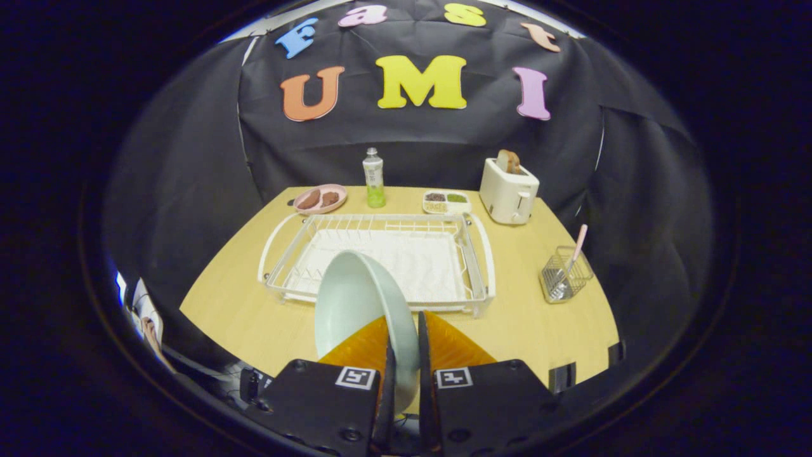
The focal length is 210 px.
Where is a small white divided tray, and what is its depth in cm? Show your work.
Position in the image: (446, 202)
Edges: (422, 202), (469, 202)
Apparent size = 469 - 422 = 47 px
True size ≈ 17.1 cm
Distance from the camera = focal length · true size / apparent size = 210 · 17.1 / 47 = 76.4 cm
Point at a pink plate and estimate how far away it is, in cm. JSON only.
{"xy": [321, 198], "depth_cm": 75.2}
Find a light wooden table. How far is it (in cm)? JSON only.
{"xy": [539, 330], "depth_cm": 31.1}
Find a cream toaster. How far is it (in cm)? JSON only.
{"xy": [509, 189], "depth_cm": 52.9}
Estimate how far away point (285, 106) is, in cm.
61.0
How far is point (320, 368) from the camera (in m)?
0.06
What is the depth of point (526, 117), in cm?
65.3
